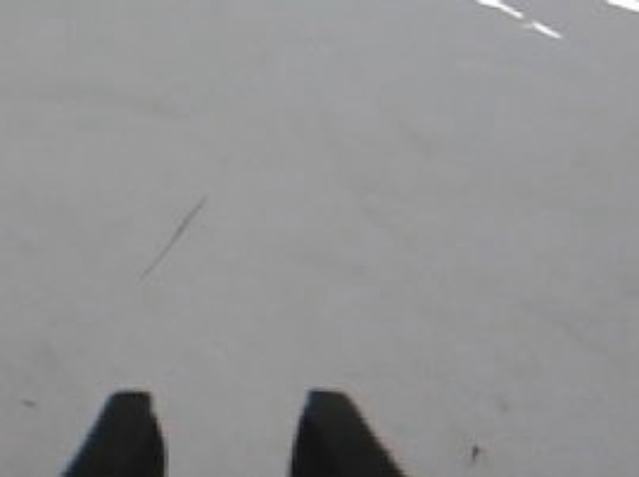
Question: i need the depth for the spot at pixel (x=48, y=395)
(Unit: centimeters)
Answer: In this image, the depth of the spot at pixel (x=48, y=395) is roughly 20.5 cm.

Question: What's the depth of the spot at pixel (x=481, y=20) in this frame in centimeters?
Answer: Measured from the camera, the spot at pixel (x=481, y=20) is 22.6 cm away.

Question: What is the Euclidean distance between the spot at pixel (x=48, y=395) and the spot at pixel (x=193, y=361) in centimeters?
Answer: Going straight from the spot at pixel (x=48, y=395) to the spot at pixel (x=193, y=361) covers 2.6 cm.

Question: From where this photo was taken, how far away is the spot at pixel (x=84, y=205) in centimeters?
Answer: The camera depth at the spot at pixel (x=84, y=205) is 21.0 cm.

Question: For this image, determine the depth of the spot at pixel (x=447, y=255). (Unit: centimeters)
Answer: In camera coordinates, the spot at pixel (x=447, y=255) has a depth of 21.9 cm.

